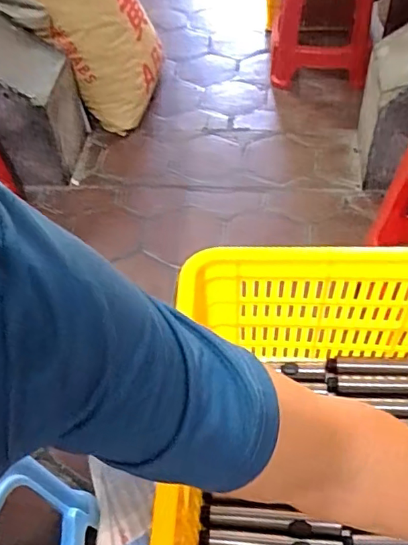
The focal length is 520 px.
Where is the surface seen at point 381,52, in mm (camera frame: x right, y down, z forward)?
(458, -562, 1403)

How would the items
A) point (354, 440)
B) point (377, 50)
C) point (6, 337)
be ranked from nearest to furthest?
point (6, 337) → point (354, 440) → point (377, 50)

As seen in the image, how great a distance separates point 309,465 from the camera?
308 millimetres

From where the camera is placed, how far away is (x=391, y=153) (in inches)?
55.31

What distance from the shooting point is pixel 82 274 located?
22.0 cm

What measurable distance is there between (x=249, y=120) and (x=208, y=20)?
3.481ft

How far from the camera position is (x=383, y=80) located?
4.486ft

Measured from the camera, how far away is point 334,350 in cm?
66.8

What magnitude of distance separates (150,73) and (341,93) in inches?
26.23

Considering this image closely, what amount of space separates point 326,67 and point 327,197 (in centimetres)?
61.9

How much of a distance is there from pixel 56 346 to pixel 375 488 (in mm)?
238

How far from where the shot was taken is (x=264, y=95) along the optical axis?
192.7cm

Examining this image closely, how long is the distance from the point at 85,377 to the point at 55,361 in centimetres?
2.1

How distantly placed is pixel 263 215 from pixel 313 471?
1224mm

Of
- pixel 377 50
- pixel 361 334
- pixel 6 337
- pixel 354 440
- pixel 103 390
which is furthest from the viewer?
pixel 377 50

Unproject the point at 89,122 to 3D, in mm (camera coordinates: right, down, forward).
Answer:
(-382, -491, 1769)

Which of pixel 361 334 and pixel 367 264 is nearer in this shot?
pixel 367 264

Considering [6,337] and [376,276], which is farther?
[376,276]

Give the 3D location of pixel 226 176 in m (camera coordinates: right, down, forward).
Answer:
(0.070, -0.292, 1.633)

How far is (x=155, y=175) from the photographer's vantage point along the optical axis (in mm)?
1608

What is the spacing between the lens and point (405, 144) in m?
1.36

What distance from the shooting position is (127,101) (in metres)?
1.76

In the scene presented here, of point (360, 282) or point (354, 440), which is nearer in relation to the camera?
point (354, 440)
